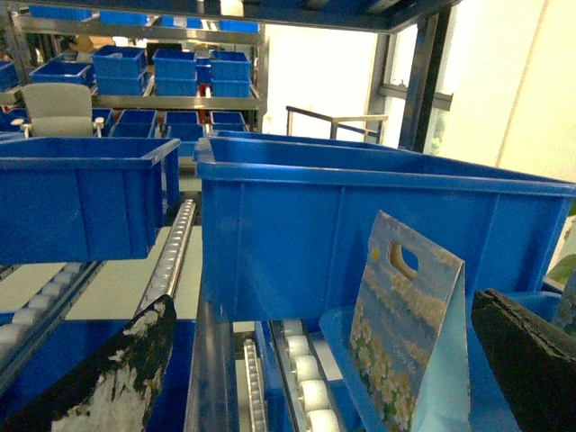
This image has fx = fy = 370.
In this wrist-cam shot, is the gift bag seen at (409, 350) on the left or the right side of the fingers?
Options: left | right
right

Estimate how much forward motion is left before the fingertips draw level with the gift bag seen at (409, 350).
Options: 53 mm | 28 mm | 15 mm | 98 mm
98 mm

Looking through the gripper camera, what's the vertical distance between the gripper's aim line and the gift bag seen at (409, 350)?
Options: up: 136 mm | down: 136 mm
down: 136 mm

